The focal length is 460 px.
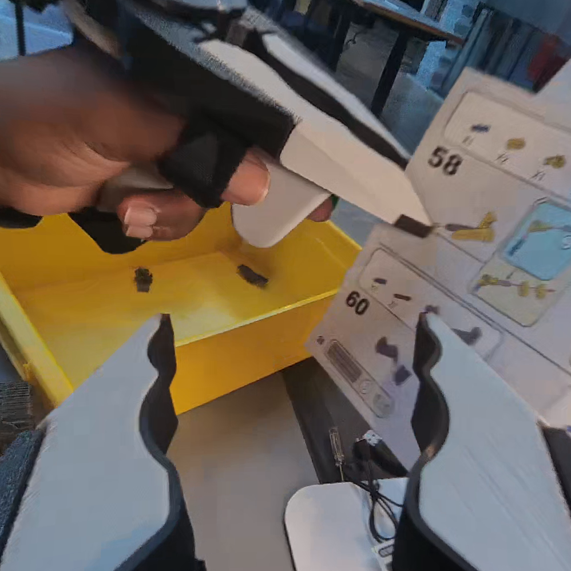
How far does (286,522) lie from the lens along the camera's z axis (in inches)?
12.13

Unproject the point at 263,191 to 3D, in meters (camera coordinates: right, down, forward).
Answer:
(-0.008, -0.034, 0.186)

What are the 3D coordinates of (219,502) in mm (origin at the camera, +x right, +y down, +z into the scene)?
(-47, 156, 310)

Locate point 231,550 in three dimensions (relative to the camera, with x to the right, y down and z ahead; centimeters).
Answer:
(-3.6, 17.8, 28.5)

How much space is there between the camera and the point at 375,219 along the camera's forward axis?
780 mm

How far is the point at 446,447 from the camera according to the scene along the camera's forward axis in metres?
0.081

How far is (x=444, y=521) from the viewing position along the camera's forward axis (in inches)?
2.58

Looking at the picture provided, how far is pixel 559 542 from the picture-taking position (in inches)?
2.42

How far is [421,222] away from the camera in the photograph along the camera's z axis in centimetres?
18.6

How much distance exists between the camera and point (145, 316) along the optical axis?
0.442 m

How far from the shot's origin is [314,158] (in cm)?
16.9

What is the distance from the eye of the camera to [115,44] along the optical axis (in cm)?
16.7

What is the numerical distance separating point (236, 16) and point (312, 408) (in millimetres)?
302
